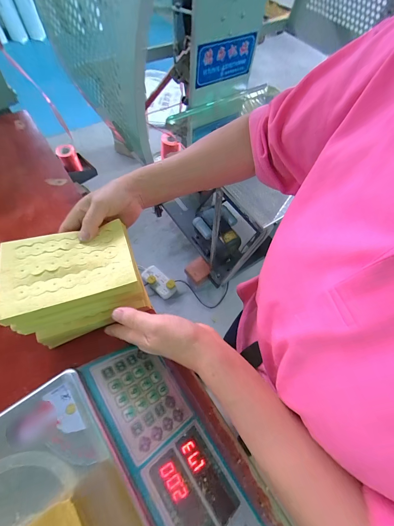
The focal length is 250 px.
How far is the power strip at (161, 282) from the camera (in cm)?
139.2
